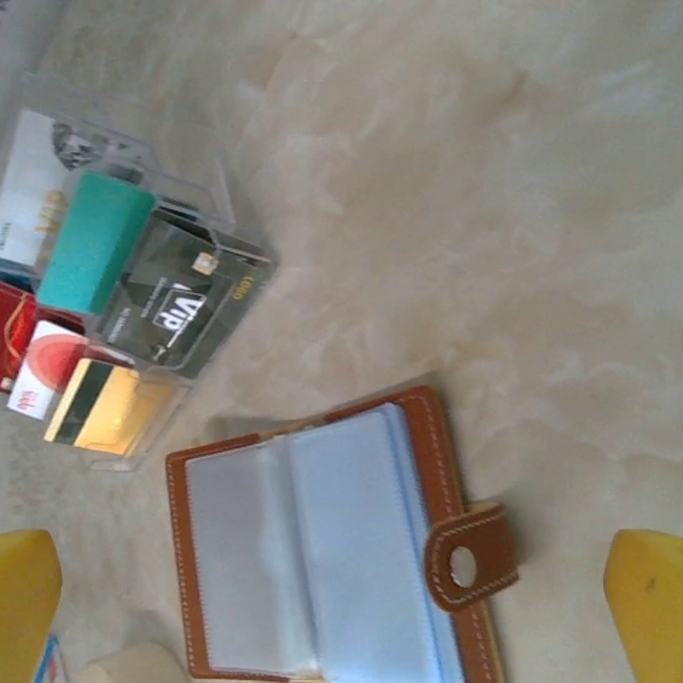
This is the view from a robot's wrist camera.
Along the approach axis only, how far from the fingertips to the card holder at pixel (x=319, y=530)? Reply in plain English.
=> The axial distance from the jaws to the card holder at pixel (x=319, y=530) is 3.8 inches.
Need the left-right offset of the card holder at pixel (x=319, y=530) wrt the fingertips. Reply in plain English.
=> Lining my fingers up with the card holder at pixel (x=319, y=530) takes a sideways move of 0.2 inches left.
